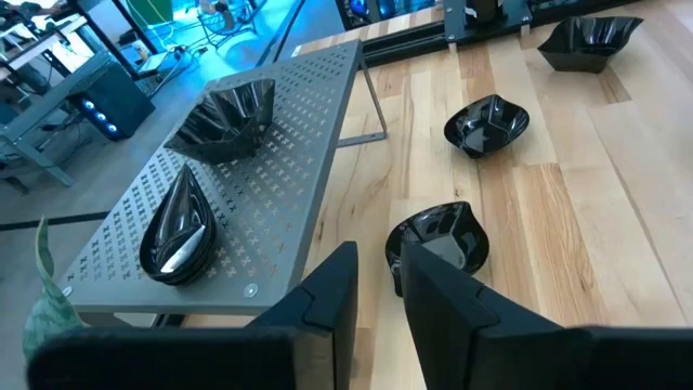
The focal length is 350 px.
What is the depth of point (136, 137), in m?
2.870
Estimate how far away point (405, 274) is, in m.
0.097
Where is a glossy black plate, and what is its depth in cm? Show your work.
Position in the image: (489, 124)
Endpoints: (453, 144), (520, 107)
Size in pixels = √((520 − 453)² + (144 − 107)²) = 77 px
Actual size ≈ 8.7 cm
Distance = focal length × actual size ÷ size in pixels = 350 × 8.7 ÷ 77 = 39.5 cm
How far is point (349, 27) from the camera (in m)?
2.358
